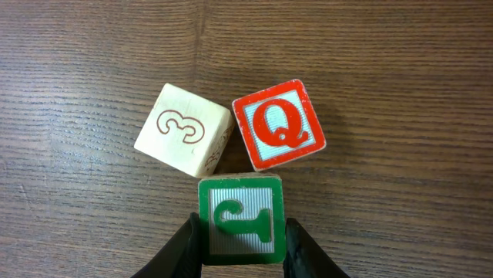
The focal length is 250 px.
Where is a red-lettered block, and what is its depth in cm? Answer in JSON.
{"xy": [274, 112], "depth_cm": 9.8}
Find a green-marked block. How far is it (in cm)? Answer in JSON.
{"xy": [240, 197], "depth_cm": 8.9}
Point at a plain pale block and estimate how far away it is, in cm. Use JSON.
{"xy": [189, 126], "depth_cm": 10.0}
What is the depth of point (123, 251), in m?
0.12
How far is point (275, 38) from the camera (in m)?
0.14
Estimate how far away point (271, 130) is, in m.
0.10
